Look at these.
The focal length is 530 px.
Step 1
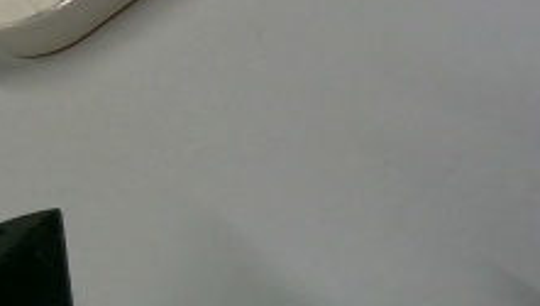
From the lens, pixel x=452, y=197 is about 125 mm away.
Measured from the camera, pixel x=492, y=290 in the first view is 109 mm away.
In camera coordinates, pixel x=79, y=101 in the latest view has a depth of 171 mm.
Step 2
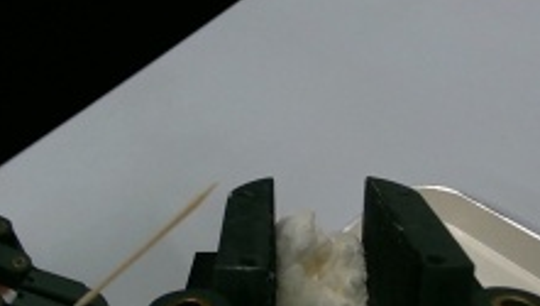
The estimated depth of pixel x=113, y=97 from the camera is 504 mm.
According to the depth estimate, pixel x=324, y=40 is 426 mm from the camera.
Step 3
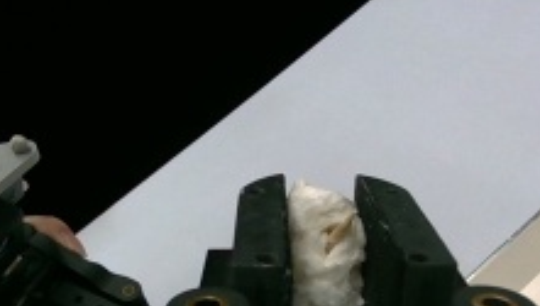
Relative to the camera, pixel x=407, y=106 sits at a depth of 351 mm.
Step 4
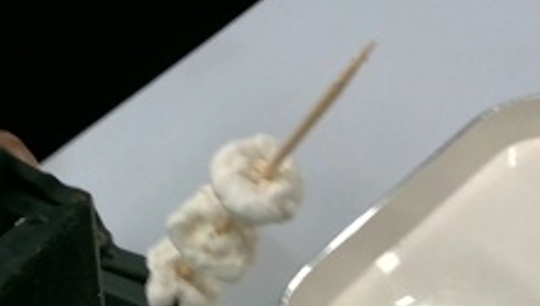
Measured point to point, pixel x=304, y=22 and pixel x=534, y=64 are 213 mm apart.
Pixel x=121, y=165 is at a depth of 411 mm.
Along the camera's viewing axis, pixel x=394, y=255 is 216 mm out.
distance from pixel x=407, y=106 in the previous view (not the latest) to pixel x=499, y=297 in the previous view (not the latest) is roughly 291 mm
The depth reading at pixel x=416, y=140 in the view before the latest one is 317 mm.
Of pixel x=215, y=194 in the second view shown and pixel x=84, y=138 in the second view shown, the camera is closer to pixel x=215, y=194 in the second view shown.
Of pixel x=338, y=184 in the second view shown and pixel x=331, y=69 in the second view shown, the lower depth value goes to pixel x=338, y=184 in the second view shown.
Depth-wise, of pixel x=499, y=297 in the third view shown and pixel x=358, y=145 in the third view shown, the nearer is pixel x=499, y=297 in the third view shown.
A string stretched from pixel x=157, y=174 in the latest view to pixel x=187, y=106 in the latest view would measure 81 mm.
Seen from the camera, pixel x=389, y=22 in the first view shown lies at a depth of 167 mm.
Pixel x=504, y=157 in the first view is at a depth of 129 mm.
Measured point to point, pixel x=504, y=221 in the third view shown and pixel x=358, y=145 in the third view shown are 127 mm apart.
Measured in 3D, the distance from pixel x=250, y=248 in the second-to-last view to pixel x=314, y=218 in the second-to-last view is 21 mm.
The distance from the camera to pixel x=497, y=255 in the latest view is 192 mm.
